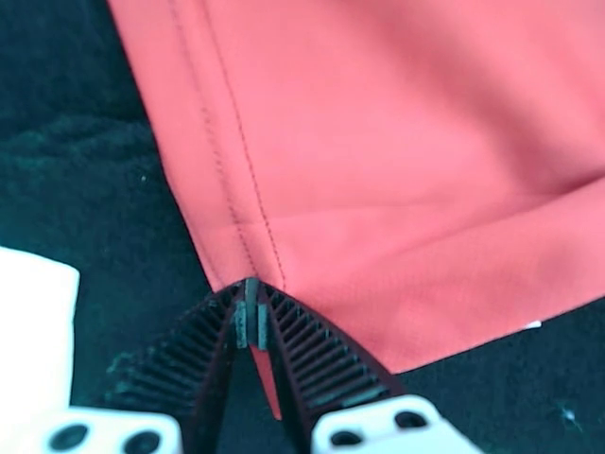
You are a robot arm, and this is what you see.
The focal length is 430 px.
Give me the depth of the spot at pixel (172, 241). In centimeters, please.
14.5 cm
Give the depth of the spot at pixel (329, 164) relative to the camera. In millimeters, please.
146 mm
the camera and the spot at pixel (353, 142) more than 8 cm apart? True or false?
true
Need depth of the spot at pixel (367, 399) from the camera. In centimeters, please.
8.4 cm
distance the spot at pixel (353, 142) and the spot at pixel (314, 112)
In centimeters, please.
1.7 cm
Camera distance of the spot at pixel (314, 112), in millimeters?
146 mm
